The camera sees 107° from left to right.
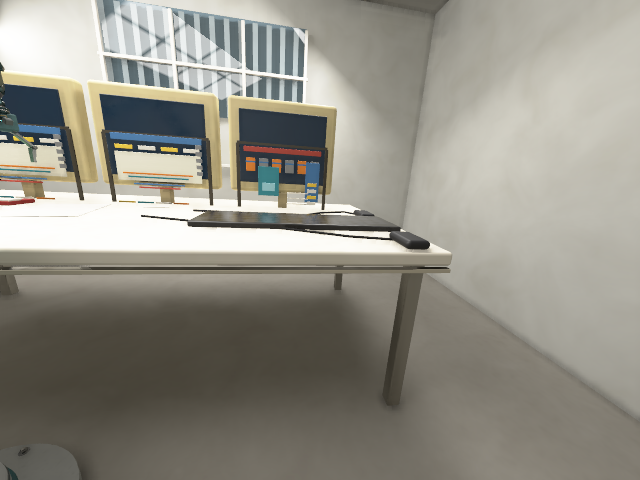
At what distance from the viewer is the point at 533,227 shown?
152.4 centimetres

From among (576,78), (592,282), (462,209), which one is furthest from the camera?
(462,209)

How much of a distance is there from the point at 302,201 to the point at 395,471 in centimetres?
245.5

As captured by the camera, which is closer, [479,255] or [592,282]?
[592,282]

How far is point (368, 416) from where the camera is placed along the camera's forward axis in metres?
1.010

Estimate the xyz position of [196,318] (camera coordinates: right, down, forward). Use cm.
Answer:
(-82.1, 52.2, 159.3)

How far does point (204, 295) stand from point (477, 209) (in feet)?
7.568

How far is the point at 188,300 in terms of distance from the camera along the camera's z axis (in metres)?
1.801

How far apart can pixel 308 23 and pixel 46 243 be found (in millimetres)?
2876

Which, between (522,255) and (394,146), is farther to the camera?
(394,146)

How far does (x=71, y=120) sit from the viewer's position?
1.305m

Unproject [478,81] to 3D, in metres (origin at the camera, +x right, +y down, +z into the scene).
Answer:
(1.308, -1.308, 1.976)

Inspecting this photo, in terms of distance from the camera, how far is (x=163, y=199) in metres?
1.493

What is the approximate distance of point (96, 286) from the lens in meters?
1.919

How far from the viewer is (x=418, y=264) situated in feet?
2.648

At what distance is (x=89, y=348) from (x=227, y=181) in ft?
6.193

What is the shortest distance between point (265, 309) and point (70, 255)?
4.044 feet

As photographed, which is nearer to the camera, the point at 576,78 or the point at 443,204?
the point at 576,78

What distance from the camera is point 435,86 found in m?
2.535

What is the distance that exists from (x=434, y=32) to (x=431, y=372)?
3268 millimetres

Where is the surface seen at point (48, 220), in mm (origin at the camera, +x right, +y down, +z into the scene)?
(-1030, -74, 908)

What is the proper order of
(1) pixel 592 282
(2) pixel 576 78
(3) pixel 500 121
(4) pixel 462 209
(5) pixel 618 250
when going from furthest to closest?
(4) pixel 462 209, (3) pixel 500 121, (2) pixel 576 78, (1) pixel 592 282, (5) pixel 618 250

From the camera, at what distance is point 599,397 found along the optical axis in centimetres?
117.5
